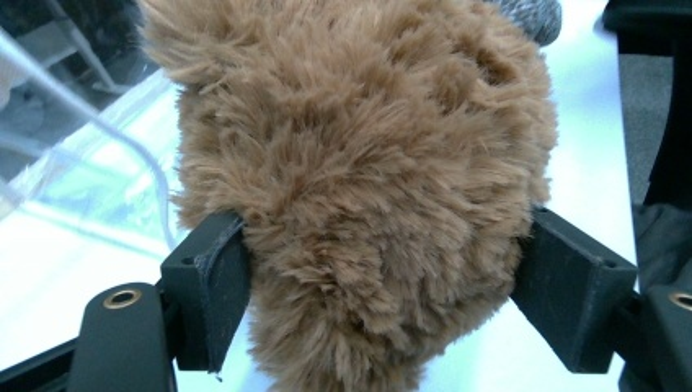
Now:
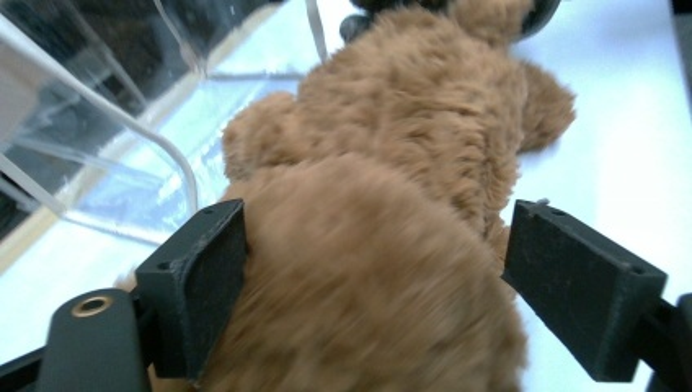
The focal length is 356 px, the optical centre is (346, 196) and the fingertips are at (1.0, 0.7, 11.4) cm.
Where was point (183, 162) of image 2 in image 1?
[153, 162]
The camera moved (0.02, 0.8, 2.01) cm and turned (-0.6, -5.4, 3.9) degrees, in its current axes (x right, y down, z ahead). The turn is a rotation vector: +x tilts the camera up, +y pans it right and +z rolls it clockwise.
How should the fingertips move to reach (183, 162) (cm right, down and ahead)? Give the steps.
In image 1: (153, 162)
Lens distortion: small
Without the rotation = (153, 162) rotated by (0.6, 5.4, -3.9) degrees = (192, 171)
Shift in x = 192 - 183 = 9 px, too small to triangulate
Depth by eye ≈ 23.8 cm
Right of the camera = (x - centre x) · depth / focal length = (183 - 346) · 23.8 / 356 = -10.9 cm
Down from the camera = (y - centre y) · depth / focal length = (162 - 196) · 23.8 / 356 = -2.3 cm
Offset = (right, down, depth) - fingertips = (-10.9, -2.3, 23.8) - (1.0, 0.7, 11.4) = (-11.9, -3.0, 12.4) cm
Between the fingers? no
